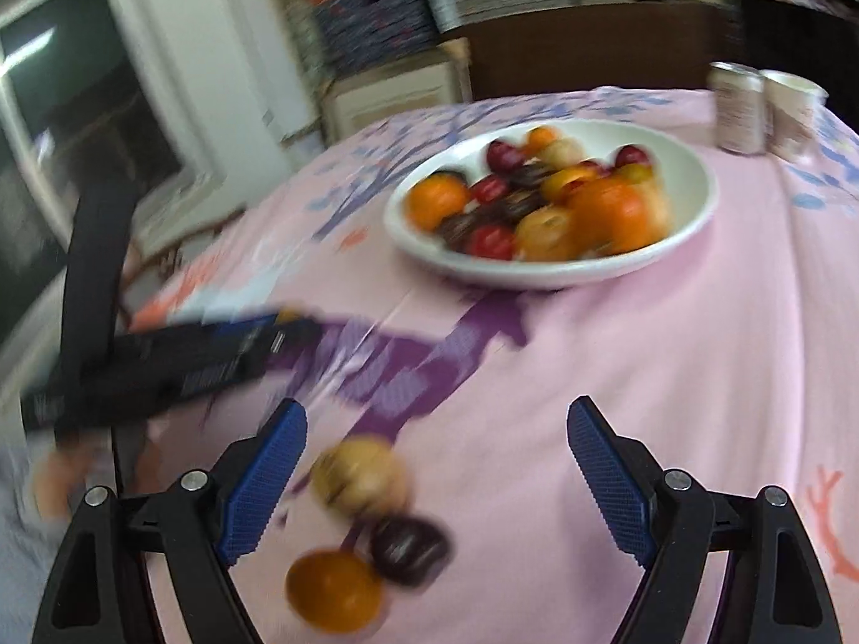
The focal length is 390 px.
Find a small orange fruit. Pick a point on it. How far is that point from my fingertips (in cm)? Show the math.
Where the fingertips would meet: at (442, 406), depth ≈ 12.9 cm
Small orange fruit: at (437, 196), depth ≈ 27.3 cm
Ahead = object depth − fingertip depth = 27.3 − 12.9 = 14.4 cm
Right of the fingertips ≈ -0.2 cm
Down from the fingertips ≈ -11.2 cm
Straight-line distance = √(ahead² + right² + down²) = √(14.4² + (-0.2)² + (-11.2)²) = 18.2 cm
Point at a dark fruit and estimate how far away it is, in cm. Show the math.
Location: (493, 242)
Opposite edges: (468, 239), (513, 243)
Apparent size = √((513 − 468)² + (243 − 239)²) = 45 px
Actual size ≈ 2.7 cm
Distance = focal length × actual size / apparent size = 390 × 2.7 / 45 = 23.4 cm
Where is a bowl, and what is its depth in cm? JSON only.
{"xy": [690, 185], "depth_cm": 23.1}
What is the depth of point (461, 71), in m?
1.073
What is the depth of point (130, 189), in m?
0.118
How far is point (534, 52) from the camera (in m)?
0.962
